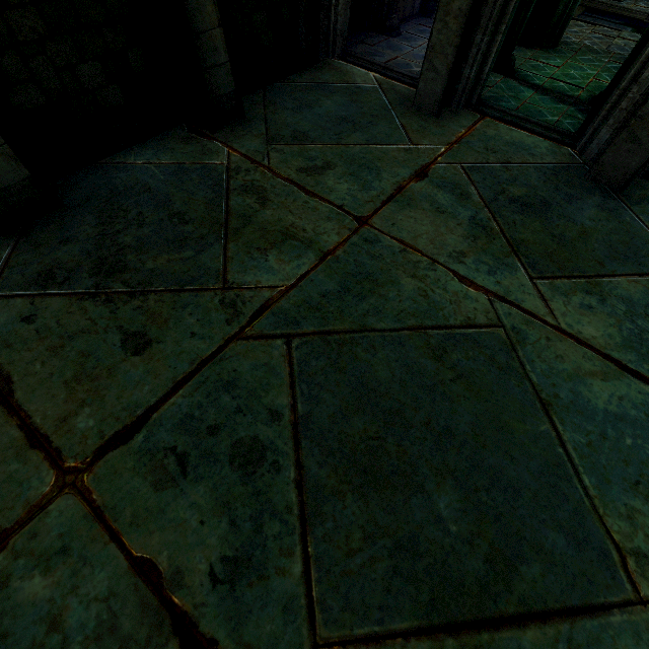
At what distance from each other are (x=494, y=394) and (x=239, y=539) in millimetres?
2533

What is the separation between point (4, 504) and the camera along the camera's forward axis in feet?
7.97

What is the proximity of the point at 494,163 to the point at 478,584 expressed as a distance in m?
5.61

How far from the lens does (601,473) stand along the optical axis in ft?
9.11

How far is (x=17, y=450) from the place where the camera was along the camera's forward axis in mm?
2631

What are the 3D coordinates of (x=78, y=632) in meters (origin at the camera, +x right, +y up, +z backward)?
(-1.58, -1.97, -2.08)

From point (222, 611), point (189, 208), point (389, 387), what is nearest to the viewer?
point (222, 611)

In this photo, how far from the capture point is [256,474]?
2631 millimetres

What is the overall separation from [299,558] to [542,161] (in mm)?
6541

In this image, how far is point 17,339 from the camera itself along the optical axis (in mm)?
3156

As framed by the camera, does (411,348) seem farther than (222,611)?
Yes

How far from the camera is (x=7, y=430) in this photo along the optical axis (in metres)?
2.71

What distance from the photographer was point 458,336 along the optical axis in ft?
11.3

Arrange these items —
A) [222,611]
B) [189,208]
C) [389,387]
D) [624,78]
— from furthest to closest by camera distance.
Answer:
[624,78] > [189,208] > [389,387] > [222,611]

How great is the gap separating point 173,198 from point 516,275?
14.9 feet

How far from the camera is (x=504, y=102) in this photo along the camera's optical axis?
682 centimetres

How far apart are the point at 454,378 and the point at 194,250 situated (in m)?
3.26

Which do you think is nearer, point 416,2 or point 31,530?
point 31,530

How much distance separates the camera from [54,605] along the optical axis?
214 cm

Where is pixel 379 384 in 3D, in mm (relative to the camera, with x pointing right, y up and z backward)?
(529, -577, -3104)

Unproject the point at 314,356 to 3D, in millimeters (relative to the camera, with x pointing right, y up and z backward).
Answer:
(-96, -318, -3229)

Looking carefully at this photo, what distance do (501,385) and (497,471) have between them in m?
0.81

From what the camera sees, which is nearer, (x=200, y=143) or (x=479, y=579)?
(x=479, y=579)
